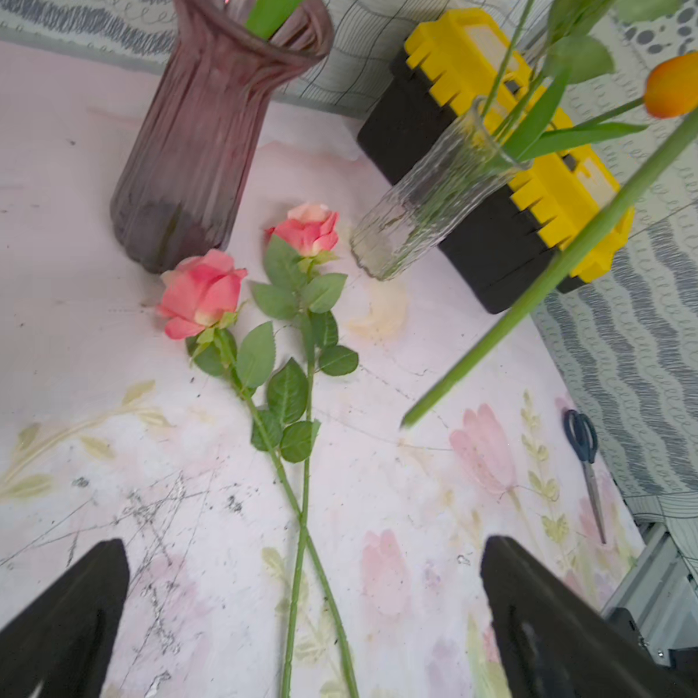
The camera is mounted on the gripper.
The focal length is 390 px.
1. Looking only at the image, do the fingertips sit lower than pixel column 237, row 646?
No.
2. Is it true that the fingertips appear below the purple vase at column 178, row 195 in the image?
Yes.
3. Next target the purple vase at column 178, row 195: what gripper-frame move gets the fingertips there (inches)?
Left 3.5in, then up 1.9in, then forward 9.0in.
